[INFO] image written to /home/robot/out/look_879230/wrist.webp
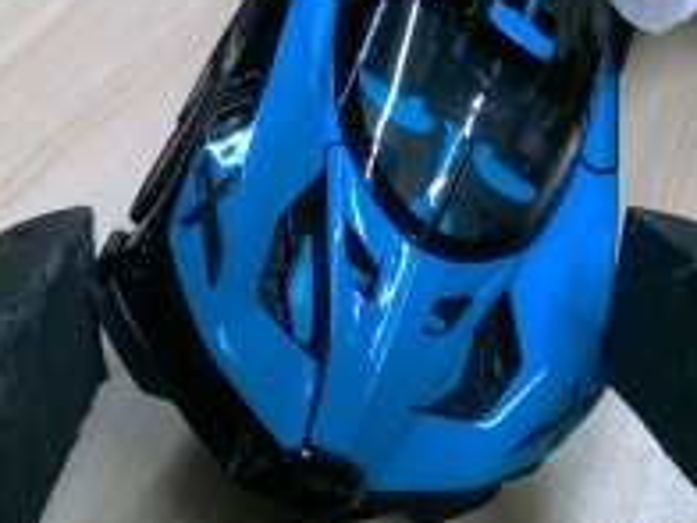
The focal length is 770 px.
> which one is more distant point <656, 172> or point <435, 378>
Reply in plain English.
Between point <435, 378> and point <656, 172>, the one that lies farther from the camera is point <656, 172>.
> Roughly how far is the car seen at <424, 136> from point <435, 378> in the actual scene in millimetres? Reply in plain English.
The Euclidean distance from the car seen at <424, 136> to point <435, 378> measures 28 mm.
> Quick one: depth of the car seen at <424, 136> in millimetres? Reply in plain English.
In this image, the depth of the car seen at <424, 136> is roughly 91 mm.
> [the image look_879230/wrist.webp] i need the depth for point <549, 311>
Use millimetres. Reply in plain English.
Point <549, 311> sits 97 mm from the camera.
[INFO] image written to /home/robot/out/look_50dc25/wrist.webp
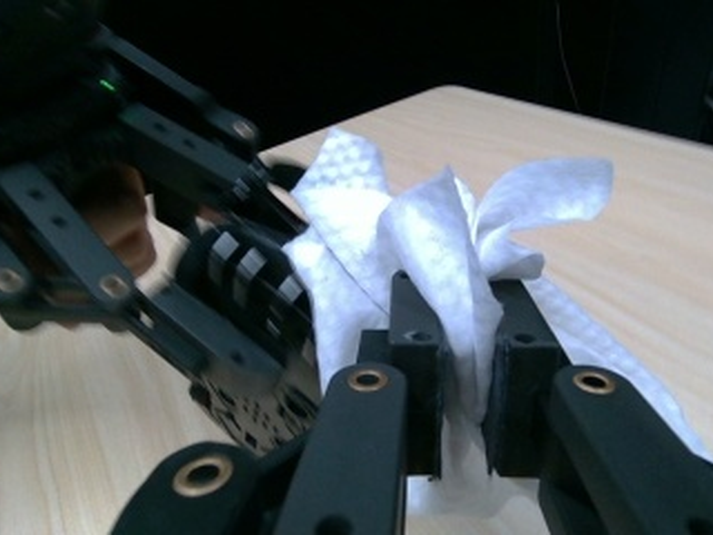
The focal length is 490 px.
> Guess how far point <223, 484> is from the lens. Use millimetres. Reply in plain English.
From the lens, point <223, 484> is about 53 mm away.
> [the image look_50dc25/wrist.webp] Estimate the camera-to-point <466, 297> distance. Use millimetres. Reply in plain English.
The z-distance from the camera to point <466, 297> is 82 mm.
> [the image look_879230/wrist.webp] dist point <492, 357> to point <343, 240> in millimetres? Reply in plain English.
In the real scene, point <492, 357> and point <343, 240> are separated by 23 mm, point to point.
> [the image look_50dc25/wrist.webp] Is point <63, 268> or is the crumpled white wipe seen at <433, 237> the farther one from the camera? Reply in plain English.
Measured from the camera, the farther of point <63, 268> and the crumpled white wipe seen at <433, 237> is point <63, 268>.
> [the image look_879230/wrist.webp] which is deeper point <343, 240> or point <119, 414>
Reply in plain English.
Measured from the camera, the farther of point <343, 240> and point <119, 414> is point <119, 414>.
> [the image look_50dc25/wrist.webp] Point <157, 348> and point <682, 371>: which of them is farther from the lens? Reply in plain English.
Of point <157, 348> and point <682, 371>, the camera is farther from point <682, 371>.
